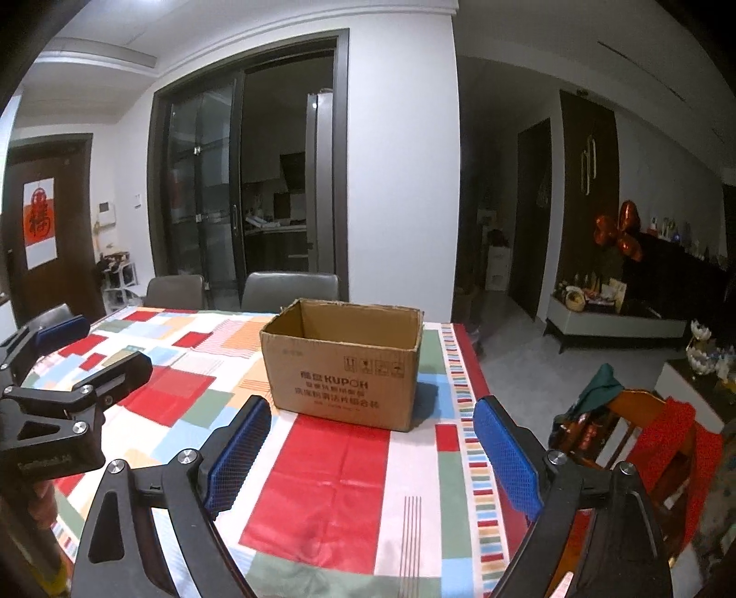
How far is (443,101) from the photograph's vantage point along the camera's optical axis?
3.765 ft

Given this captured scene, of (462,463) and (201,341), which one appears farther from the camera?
(201,341)

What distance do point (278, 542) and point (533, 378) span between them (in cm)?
193.6

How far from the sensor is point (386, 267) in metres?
1.551

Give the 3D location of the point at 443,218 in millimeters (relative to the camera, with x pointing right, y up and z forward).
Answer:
(379, 522, 1410)

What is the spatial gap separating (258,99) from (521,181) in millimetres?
3464

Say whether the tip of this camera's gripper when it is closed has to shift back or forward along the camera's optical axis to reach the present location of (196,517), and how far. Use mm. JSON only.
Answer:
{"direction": "back", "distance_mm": 80}

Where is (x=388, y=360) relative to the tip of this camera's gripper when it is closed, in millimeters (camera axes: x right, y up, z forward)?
(19, -20, 236)

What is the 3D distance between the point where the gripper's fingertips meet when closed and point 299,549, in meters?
0.259

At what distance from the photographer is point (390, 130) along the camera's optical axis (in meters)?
1.251

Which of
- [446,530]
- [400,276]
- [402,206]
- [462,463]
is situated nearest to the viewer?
[446,530]

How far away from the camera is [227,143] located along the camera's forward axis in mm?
1432

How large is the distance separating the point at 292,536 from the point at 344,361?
0.242m

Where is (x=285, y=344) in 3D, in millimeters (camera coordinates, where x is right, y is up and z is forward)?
(-125, -40, 394)

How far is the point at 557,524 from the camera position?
4.7 centimetres

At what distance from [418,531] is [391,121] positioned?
1.602 metres

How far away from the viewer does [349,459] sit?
36.8cm

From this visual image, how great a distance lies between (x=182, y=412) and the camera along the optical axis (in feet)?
1.388

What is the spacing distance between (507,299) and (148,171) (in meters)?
3.914

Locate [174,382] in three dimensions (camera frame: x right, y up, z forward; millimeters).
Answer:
(-436, -144, 505)

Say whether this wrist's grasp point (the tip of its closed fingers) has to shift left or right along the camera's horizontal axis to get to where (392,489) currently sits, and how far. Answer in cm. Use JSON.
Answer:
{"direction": "right", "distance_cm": 2.5}

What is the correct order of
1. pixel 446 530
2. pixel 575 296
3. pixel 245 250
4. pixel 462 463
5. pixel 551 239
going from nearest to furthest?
pixel 446 530
pixel 462 463
pixel 245 250
pixel 575 296
pixel 551 239

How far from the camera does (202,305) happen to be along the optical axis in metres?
0.940

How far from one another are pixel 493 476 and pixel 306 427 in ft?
0.971

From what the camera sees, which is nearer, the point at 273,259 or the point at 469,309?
the point at 469,309

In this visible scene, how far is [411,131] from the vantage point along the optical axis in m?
1.241

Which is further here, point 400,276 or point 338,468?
point 400,276
